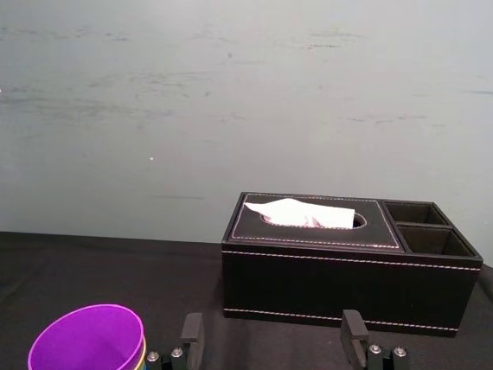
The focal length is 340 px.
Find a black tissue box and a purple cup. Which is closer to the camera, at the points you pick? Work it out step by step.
Black tissue box: pixel (404, 268), depth ≈ 31.3 cm
Purple cup: pixel (86, 350), depth ≈ 23.5 cm
Depths: 23.5 < 31.3
Closer to the camera: purple cup
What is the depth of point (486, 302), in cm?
39.2
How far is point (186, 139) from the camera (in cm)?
70.8
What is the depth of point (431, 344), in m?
0.336
